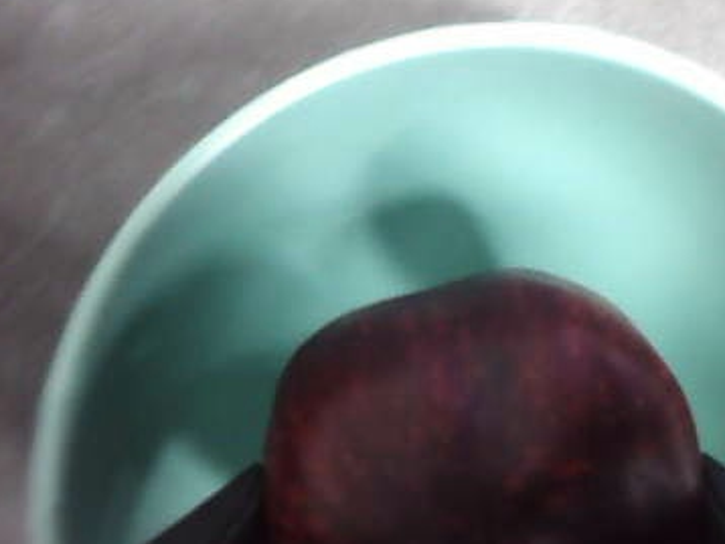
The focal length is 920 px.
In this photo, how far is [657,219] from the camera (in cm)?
15.3

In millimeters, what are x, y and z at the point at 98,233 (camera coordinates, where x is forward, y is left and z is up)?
(179, 48, 7)

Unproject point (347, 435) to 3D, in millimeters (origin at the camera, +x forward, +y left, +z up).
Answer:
(107, 2, -19)

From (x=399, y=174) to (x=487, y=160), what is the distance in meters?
0.01

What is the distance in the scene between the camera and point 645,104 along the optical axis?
13.1 cm

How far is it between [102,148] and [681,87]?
0.11 m

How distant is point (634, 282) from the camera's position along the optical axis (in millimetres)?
165

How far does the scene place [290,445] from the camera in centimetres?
11.1

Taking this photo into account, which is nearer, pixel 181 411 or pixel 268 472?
pixel 268 472

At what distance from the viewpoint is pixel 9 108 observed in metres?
0.18

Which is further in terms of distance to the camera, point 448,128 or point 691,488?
point 448,128

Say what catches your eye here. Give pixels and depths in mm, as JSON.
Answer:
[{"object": "plum", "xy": [485, 522], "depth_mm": 100}]

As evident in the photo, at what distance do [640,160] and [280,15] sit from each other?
7.7 cm

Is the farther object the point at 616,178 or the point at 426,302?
the point at 616,178

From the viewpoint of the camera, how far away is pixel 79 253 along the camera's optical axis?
0.586ft

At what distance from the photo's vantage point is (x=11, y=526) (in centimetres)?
17.7

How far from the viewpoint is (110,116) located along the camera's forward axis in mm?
179
